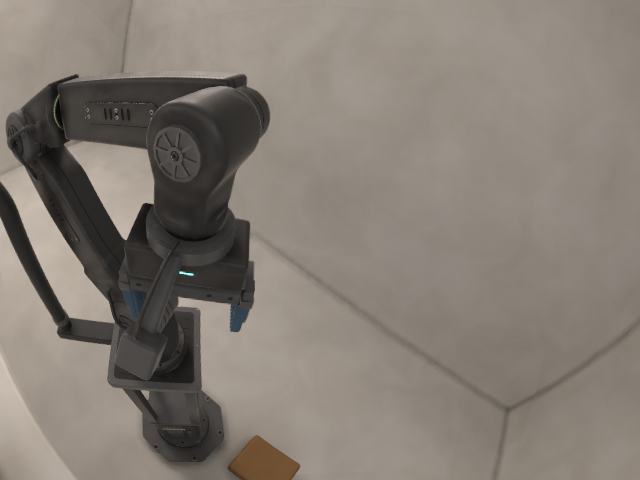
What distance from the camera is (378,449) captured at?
128.1 centimetres

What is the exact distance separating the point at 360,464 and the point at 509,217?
1410 millimetres

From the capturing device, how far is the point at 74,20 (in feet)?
4.452

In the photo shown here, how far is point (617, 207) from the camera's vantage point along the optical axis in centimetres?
85.9

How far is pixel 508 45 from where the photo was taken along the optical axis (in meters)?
0.859

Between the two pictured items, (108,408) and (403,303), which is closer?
(108,408)

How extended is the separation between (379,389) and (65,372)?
1.710m

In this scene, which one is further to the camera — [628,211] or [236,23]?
[236,23]

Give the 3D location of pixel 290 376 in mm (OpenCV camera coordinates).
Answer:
(-156, 723, 1461)

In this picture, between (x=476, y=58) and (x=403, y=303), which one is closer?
(x=476, y=58)

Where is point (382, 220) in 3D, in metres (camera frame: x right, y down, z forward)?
(0.332, -0.104, 1.557)

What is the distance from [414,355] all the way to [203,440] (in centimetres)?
139.0

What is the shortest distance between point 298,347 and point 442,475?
116.5cm

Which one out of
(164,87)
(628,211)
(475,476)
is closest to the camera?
(164,87)

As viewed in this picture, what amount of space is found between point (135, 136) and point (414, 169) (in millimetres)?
1308

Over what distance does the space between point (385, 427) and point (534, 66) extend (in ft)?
6.202

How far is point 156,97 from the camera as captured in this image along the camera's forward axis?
0.612 feet

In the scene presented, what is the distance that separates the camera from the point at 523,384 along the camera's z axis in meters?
1.507

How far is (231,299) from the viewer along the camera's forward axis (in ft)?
0.778

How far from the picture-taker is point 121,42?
190.6cm

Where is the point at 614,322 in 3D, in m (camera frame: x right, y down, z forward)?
(1.632, 0.457, 1.026)

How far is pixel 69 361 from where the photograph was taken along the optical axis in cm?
102.5

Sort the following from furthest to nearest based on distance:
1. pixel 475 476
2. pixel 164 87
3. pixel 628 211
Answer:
pixel 475 476
pixel 628 211
pixel 164 87
